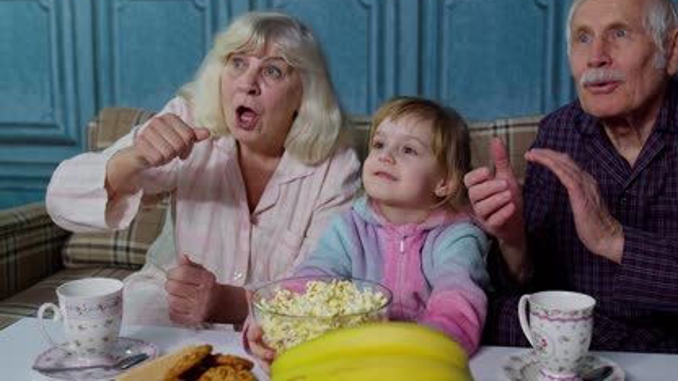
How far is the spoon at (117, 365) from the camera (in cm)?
119.2
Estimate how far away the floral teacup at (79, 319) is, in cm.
117.9
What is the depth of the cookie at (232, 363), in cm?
109.8
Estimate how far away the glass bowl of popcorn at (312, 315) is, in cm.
109.4
